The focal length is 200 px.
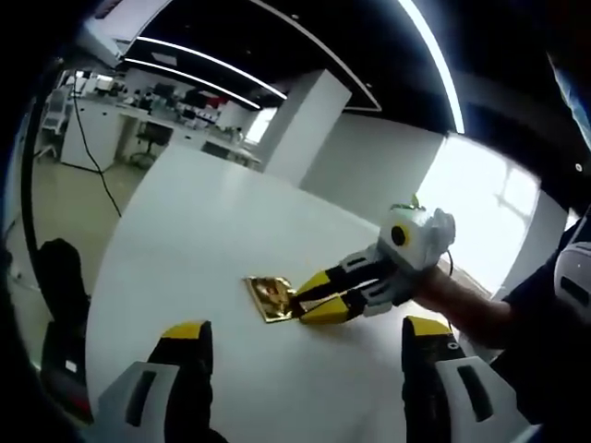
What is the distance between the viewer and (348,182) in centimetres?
330.8

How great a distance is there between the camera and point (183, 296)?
5.43 inches

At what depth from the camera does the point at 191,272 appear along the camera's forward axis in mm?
169

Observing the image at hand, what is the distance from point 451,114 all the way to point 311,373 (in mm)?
3376

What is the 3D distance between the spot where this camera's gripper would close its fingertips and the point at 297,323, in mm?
76

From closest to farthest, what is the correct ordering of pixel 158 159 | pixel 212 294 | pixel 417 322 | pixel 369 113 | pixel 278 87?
pixel 417 322
pixel 212 294
pixel 158 159
pixel 369 113
pixel 278 87

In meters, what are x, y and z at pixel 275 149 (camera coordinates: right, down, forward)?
(-0.435, -1.257, 2.734)

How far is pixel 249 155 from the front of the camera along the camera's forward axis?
2.50 meters

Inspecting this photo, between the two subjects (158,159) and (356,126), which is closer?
(158,159)

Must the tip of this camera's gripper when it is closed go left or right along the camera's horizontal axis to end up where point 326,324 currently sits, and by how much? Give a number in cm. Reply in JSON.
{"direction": "right", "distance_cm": 2.8}

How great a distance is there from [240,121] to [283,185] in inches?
220.62

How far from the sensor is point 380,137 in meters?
2.96

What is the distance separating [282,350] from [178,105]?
5.75 m

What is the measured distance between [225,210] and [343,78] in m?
3.43

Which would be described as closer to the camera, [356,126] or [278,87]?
[356,126]

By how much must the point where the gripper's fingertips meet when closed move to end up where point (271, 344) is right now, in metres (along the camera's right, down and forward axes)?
(-0.025, 0.045, 0.021)

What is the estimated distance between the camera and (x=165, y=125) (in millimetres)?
1674

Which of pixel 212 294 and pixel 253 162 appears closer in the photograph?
pixel 212 294

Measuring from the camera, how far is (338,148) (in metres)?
3.58

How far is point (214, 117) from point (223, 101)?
0.58 meters

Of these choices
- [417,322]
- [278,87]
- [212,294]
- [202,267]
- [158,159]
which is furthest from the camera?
[278,87]

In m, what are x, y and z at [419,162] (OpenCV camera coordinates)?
(1.741, -1.057, 2.460)

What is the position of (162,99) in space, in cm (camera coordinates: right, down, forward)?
(-354.3, -332.2, 300.8)

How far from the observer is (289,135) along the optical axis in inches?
106.80

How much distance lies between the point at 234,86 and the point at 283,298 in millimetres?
6461

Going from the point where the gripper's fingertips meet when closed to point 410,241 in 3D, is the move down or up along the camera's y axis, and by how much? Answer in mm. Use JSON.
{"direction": "up", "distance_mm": 41}

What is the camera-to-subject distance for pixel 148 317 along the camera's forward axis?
98 mm
